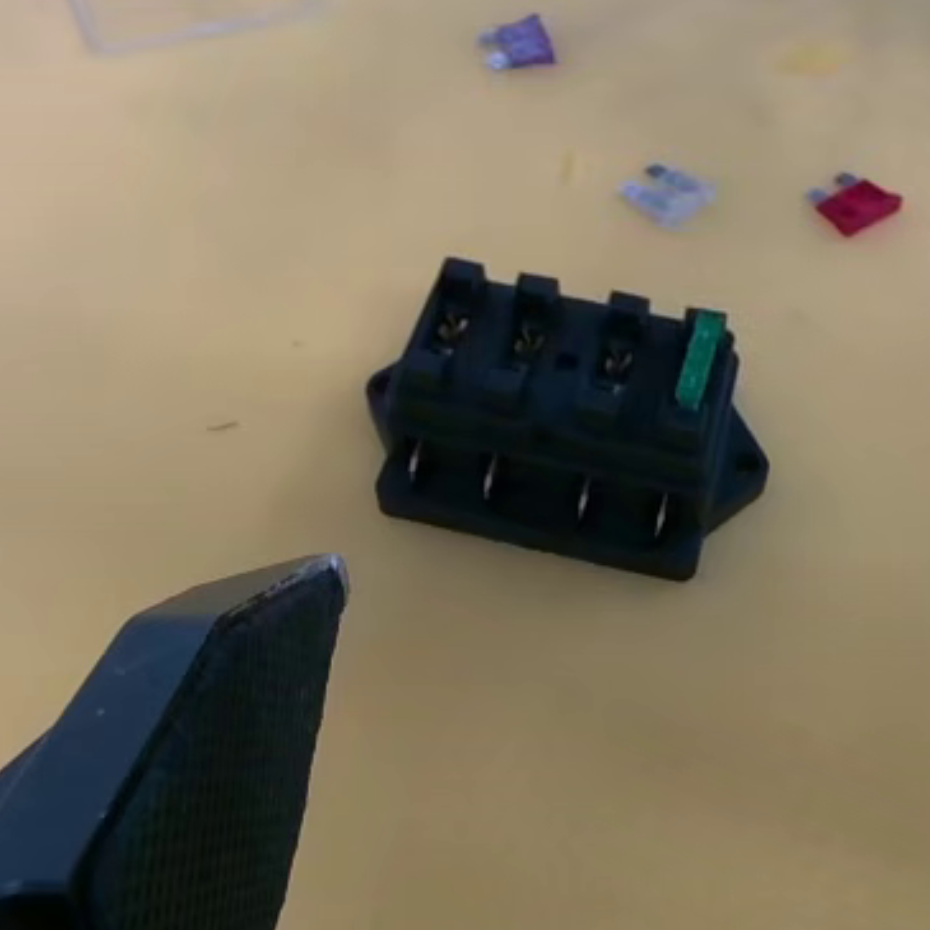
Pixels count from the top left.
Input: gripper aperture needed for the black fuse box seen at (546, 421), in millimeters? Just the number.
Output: 47
